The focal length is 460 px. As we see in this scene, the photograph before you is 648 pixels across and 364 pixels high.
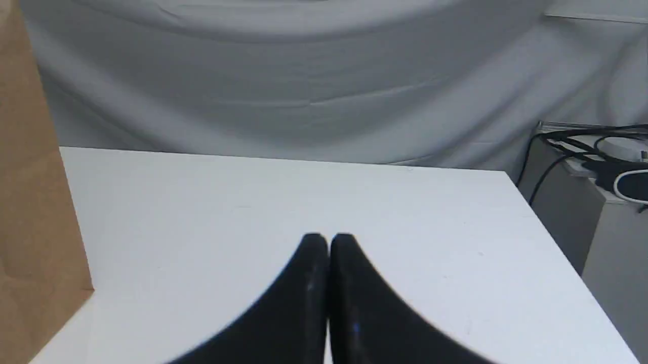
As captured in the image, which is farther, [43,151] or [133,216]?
[133,216]

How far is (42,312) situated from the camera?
14.25 inches

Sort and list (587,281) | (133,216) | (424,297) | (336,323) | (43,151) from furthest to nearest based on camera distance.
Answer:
1. (587,281)
2. (133,216)
3. (424,297)
4. (43,151)
5. (336,323)

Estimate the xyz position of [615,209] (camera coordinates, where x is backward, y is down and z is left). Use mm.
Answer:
(-990, 109, -611)

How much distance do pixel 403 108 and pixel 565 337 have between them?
916 millimetres

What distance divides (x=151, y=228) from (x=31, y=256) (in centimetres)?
17.8

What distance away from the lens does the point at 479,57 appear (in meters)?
1.209

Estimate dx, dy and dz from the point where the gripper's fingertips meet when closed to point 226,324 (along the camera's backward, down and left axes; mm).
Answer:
(-274, 113, 87)

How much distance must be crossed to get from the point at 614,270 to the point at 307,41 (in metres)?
0.887

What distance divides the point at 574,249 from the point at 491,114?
41.2 cm

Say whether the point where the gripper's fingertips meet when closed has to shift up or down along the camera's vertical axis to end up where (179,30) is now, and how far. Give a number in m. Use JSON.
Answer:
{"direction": "up", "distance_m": 0.330}

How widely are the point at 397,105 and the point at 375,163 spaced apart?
18.5 centimetres

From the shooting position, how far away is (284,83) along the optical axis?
1186 mm

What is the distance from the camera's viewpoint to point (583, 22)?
3.855 feet

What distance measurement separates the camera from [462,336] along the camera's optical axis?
0.395 m

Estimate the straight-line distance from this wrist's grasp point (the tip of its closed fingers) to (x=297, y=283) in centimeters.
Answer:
3.3

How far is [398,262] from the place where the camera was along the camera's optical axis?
19.11 inches

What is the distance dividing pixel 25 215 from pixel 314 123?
0.950 meters

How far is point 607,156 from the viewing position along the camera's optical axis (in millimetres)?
1091

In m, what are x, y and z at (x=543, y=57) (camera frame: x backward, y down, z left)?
(-1.219, -0.263, -0.563)

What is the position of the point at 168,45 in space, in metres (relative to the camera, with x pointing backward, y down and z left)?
(-1.115, -0.269, 0.383)

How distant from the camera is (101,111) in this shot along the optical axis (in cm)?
119.1

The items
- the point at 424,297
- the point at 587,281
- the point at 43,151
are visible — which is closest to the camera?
the point at 43,151

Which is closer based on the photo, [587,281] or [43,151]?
[43,151]

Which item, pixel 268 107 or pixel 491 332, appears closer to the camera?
pixel 491 332

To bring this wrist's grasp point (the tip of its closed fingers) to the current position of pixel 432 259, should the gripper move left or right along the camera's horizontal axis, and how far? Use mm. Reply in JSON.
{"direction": "right", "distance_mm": 110}

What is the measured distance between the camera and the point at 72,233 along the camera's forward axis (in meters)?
0.392
